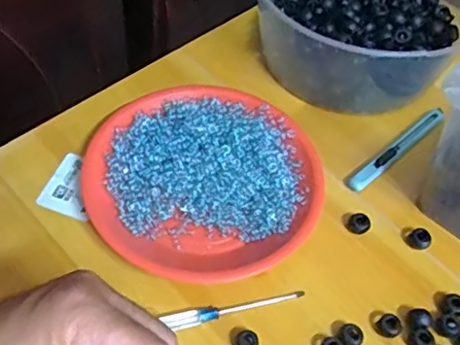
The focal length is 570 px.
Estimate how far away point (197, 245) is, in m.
0.477
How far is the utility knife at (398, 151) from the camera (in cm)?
53.1
